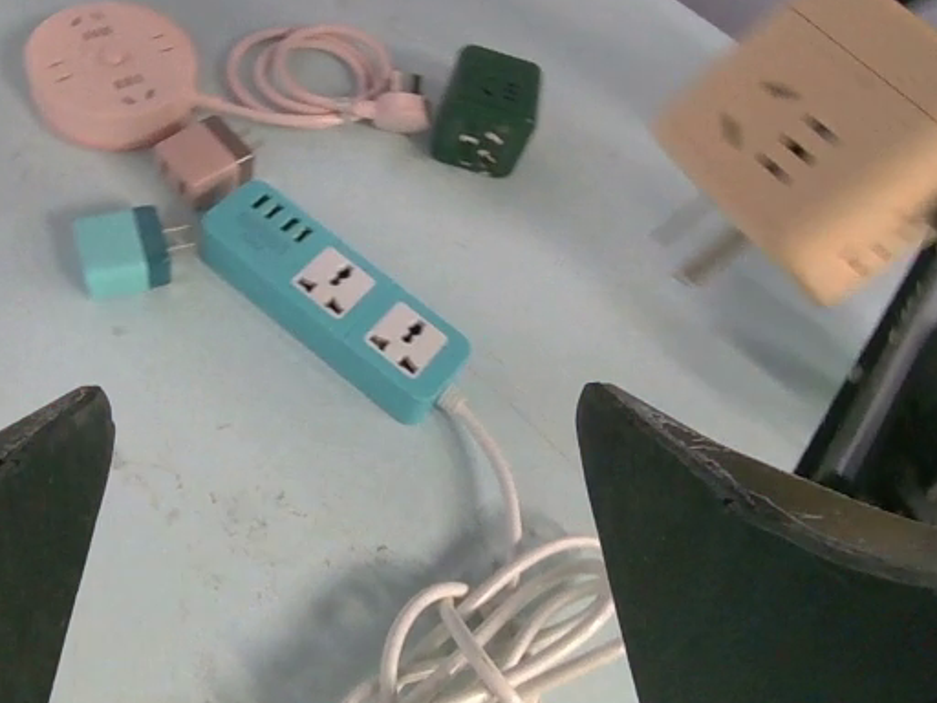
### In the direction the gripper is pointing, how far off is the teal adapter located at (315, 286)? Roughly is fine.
Around 193 mm forward.

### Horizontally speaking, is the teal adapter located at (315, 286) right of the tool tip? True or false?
false

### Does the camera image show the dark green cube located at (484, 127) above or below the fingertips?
The dark green cube located at (484, 127) appears above the fingertips in the camera image.

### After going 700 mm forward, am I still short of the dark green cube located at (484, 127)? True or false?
false

